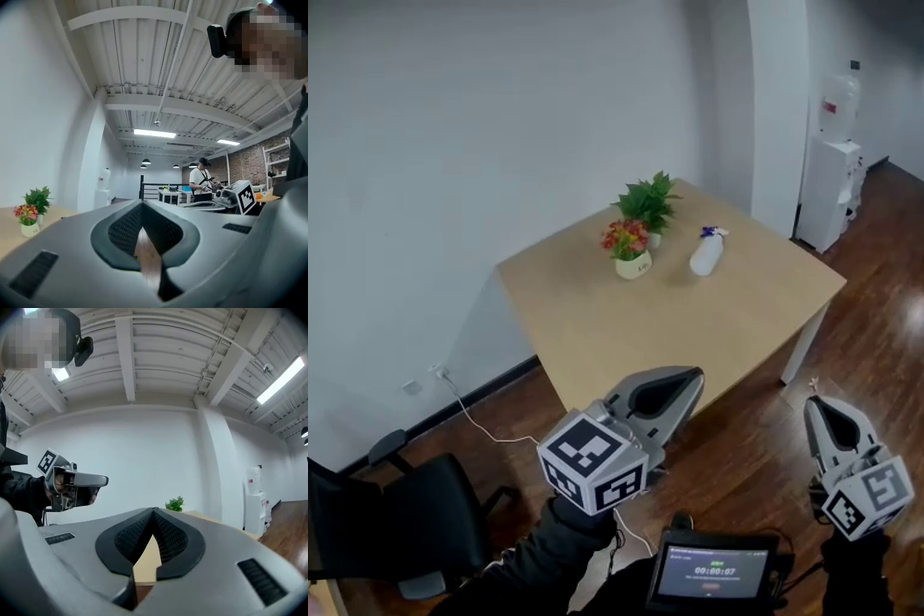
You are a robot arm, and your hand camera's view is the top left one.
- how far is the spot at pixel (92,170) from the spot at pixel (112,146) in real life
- 2.45m
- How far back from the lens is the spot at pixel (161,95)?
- 2.34m
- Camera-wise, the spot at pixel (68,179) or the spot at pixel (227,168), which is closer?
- the spot at pixel (68,179)
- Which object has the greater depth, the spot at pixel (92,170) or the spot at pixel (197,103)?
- the spot at pixel (197,103)
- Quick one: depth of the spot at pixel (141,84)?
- 1.96m
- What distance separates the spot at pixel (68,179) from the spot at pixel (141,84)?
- 2.63m
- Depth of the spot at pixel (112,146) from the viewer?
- 3.90m
